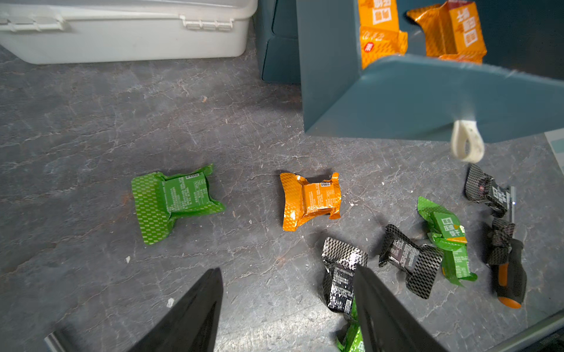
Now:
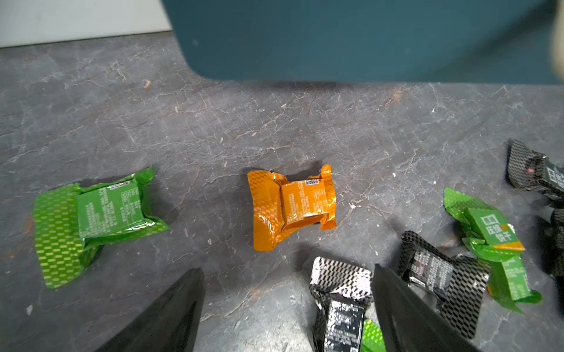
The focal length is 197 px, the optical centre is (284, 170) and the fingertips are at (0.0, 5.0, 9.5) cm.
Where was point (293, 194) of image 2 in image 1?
[312, 192]
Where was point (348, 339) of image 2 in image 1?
[345, 294]
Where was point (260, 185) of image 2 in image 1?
[289, 184]
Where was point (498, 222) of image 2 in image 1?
[453, 223]
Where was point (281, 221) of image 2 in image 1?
[302, 211]
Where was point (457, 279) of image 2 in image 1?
[421, 261]
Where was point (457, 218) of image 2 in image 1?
[425, 218]
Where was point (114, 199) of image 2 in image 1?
[189, 185]
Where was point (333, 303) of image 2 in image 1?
[336, 269]
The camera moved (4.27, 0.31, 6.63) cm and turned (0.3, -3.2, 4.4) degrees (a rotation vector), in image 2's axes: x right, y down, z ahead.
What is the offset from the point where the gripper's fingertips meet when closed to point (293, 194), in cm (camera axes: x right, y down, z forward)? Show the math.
Match in image 1: (312, 192)
Lens distortion: small
With the camera's turn undone = (312, 192) rotated by (-0.3, 3.2, -4.4) degrees = (325, 191)
Shift in x = 325 − 293 = 32 px
Pixels from centre = 325 − 284 = 41 px
Depth = (focal length × move right − pixels from centre × move ahead) ÷ shift = (197 × 4.27 − 41 × 6.63) ÷ 32 = (841.19 − 271.83) ÷ 32 = 569.36 ÷ 32 = 17.8 cm
Right of the camera ≈ 0.9 cm
Down from the camera ≈ 2.0 cm
From the fingertips = (right, down, depth) − fingertips = (0.9, 2.0, 17.8) − (0.0, 5.0, 9.5) = (0.9, -3.0, 8.3) cm
Between the fingers? no
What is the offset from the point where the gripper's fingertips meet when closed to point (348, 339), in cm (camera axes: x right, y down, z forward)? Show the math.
Match in image 1: (345, 294)
Lens distortion: small
With the camera's turn undone = (345, 294) rotated by (-0.3, 3.2, -4.4) degrees = (367, 292)
Shift in y = 292 − 339 = -47 px
Pixels from centre = 292 − 170 = 122 px
Depth = (focal length × move down − pixels from centre × move ahead) ÷ shift = (197 × 0.31 − 122 × 6.63) ÷ (-47) = (61.07 − 808.86) ÷ (-47) = -747.79 ÷ (-47) = 15.9 cm
Right of the camera ≈ 5.1 cm
Down from the camera ≈ 12.8 cm
From the fingertips = (right, down, depth) − fingertips = (5.1, 12.8, 15.9) − (0.0, 5.0, 9.5) = (5.1, 7.8, 6.4) cm
Between the fingers? no
